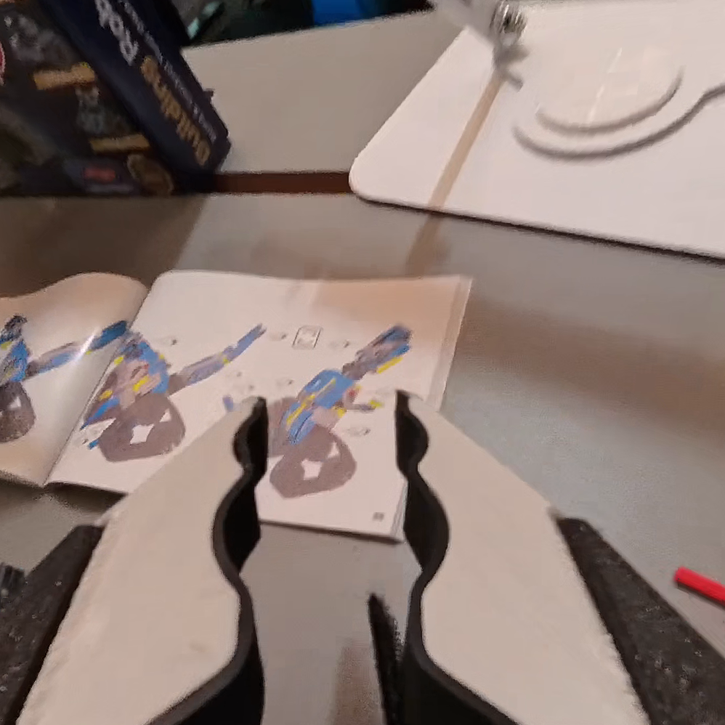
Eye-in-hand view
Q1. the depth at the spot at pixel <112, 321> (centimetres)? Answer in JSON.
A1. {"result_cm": 32.0}

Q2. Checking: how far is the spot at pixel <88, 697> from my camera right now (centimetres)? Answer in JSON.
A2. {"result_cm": 6.0}

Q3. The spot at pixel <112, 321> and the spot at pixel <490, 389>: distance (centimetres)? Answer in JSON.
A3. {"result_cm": 20.8}

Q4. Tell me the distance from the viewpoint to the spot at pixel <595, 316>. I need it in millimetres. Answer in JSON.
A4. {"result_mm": 236}

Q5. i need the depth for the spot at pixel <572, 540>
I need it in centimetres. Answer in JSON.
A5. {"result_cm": 8.7}

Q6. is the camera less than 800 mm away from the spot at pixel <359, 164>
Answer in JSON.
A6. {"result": true}

